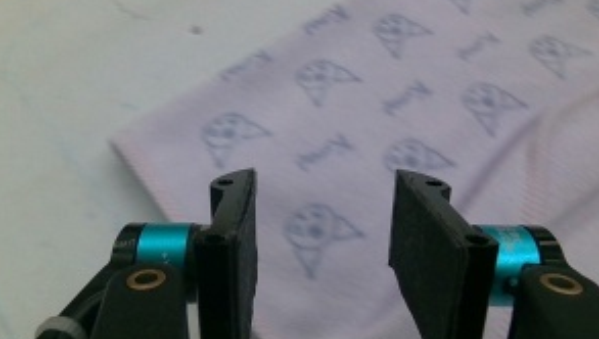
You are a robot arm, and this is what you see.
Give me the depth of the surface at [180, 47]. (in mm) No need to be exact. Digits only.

234

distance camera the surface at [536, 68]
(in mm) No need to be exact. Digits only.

235

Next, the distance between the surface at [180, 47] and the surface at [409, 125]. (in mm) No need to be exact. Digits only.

124

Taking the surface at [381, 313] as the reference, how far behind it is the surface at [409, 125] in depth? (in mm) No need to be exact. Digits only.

46

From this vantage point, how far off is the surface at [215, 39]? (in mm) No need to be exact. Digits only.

238

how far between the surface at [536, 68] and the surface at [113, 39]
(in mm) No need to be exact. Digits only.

222

